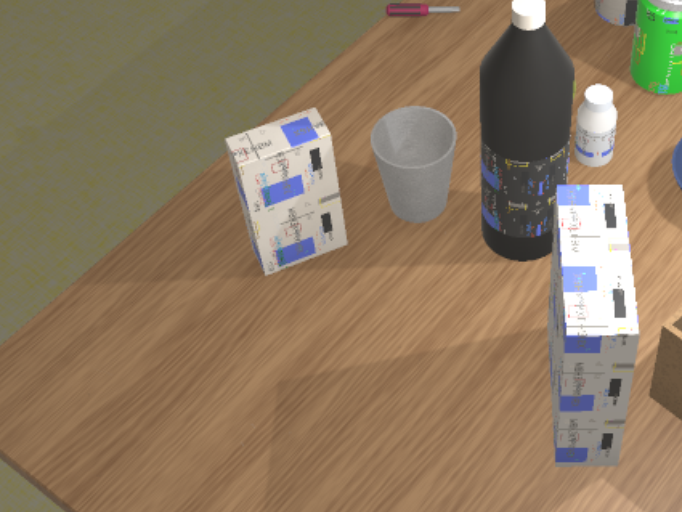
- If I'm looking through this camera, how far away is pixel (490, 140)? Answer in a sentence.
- The camera is separated from pixel (490, 140) by 3.7 feet.
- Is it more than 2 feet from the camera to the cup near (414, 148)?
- yes
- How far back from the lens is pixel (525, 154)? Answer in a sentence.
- The distance from the camera to pixel (525, 154) comes out to 3.7 feet.
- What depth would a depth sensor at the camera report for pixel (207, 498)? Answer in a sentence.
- From the lens, pixel (207, 498) is about 3.7 feet away.
